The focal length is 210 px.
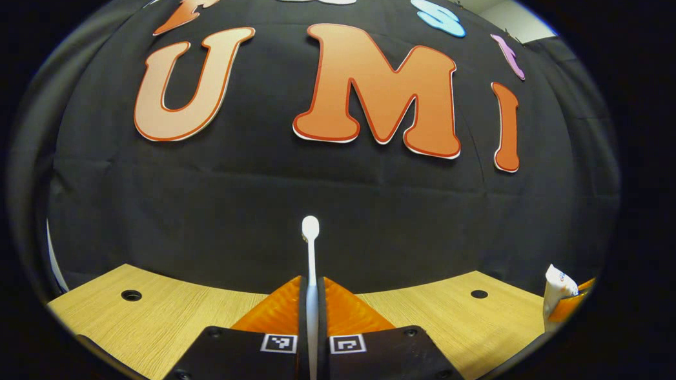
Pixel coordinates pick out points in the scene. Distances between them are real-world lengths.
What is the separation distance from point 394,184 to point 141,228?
2.013 feet

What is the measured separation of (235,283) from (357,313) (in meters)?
0.439

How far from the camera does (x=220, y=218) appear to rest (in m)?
0.363

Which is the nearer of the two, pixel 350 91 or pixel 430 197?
pixel 350 91

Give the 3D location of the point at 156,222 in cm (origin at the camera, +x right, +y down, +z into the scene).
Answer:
(-41.1, 9.1, 33.3)

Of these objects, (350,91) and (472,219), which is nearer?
(350,91)

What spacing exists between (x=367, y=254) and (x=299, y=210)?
19.4 cm

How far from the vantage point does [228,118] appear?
33.0 centimetres

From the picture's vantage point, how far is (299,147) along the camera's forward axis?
367mm

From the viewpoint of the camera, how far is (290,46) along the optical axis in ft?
1.061

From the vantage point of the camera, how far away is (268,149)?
35.7cm

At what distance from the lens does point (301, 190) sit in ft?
1.258

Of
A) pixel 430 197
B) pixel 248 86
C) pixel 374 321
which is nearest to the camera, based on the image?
pixel 374 321

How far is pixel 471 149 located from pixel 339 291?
55.1 centimetres

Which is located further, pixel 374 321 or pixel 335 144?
pixel 335 144

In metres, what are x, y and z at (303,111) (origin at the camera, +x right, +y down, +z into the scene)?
(-0.060, -0.166, 0.353)

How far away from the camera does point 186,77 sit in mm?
295

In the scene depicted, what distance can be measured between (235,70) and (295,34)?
16.2cm

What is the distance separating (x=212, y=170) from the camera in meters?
0.343

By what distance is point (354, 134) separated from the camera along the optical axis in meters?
0.377

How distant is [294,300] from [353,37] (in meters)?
0.518

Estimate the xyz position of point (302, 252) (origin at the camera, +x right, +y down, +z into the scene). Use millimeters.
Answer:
(-72, 150, 412)

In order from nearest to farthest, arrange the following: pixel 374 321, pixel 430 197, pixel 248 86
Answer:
pixel 374 321 < pixel 248 86 < pixel 430 197
